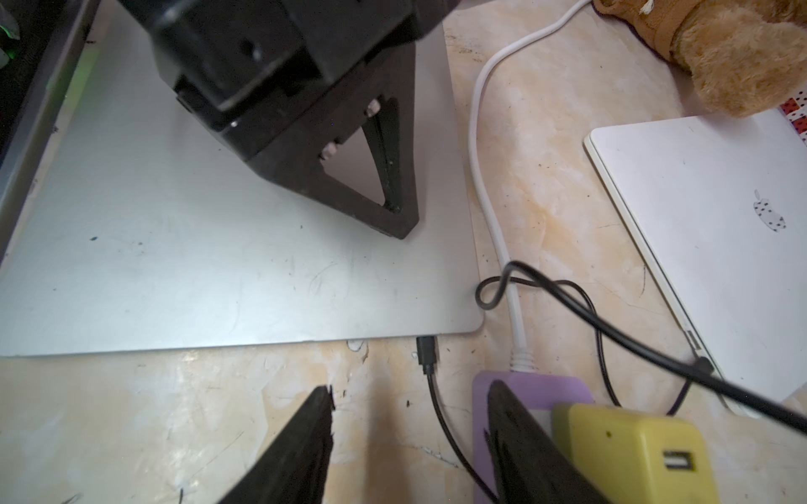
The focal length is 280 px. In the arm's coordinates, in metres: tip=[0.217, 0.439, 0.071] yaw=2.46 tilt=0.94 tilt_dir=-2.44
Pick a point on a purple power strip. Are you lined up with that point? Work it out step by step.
Purple power strip: pixel (550, 390)
Going straight down, the gripper lands at: (379, 403)
Offset right in the picture: about 0.076 m
Offset up in the picture: about 0.006 m
Picture right, in the arm's axes = (cos(yaw), sin(yaw)) = (cos(2.46), sin(2.46)) = (-0.777, 0.630)
Picture up, in the arm's axes = (-sin(yaw), cos(yaw)) = (-0.630, -0.777)
Move = offset right * picture right + offset up * picture up = 0.076 * (-0.777, 0.630) + 0.006 * (-0.630, -0.777) = (-0.063, 0.043) m
Goal = tip + move = (0.217, 0.439) + (-0.063, 0.043) = (0.154, 0.482) m
Distance to move = sqrt((-0.063)^2 + 0.043^2) = 0.076 m
Lined up (within 0.02 m)? 0.076 >= 0.02, so no
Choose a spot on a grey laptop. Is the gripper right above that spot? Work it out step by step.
Grey laptop: pixel (196, 270)
Going straight down, the gripper lands at: (379, 403)
Offset right in the picture: about -0.093 m
Offset up in the picture: about 0.052 m
Picture right, in the arm's axes = (cos(yaw), sin(yaw)) = (cos(2.46), sin(2.46)) = (-0.777, 0.630)
Picture up, in the arm's axes = (-sin(yaw), cos(yaw)) = (-0.630, -0.777)
Move = offset right * picture right + offset up * picture up = -0.093 * (-0.777, 0.630) + 0.052 * (-0.630, -0.777) = (0.040, -0.099) m
Goal = tip + move = (0.217, 0.439) + (0.040, -0.099) = (0.257, 0.340) m
Distance to move = sqrt(0.040^2 + (-0.099)^2) = 0.107 m
Lined up (within 0.02 m)? 0.107 >= 0.02, so no
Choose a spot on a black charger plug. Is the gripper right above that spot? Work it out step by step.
Black charger plug: pixel (426, 351)
Going straight down, the gripper lands at: (379, 403)
Offset right in the picture: about 0.021 m
Offset up in the picture: about 0.023 m
Picture right, in the arm's axes = (cos(yaw), sin(yaw)) = (cos(2.46), sin(2.46)) = (-0.777, 0.630)
Picture up, in the arm's axes = (-sin(yaw), cos(yaw)) = (-0.630, -0.777)
Move = offset right * picture right + offset up * picture up = 0.021 * (-0.777, 0.630) + 0.023 * (-0.630, -0.777) = (-0.031, -0.005) m
Goal = tip + move = (0.217, 0.439) + (-0.031, -0.005) = (0.186, 0.434) m
Distance to move = sqrt((-0.031)^2 + (-0.005)^2) = 0.031 m
Lined up (within 0.02 m)? 0.031 >= 0.02, so no
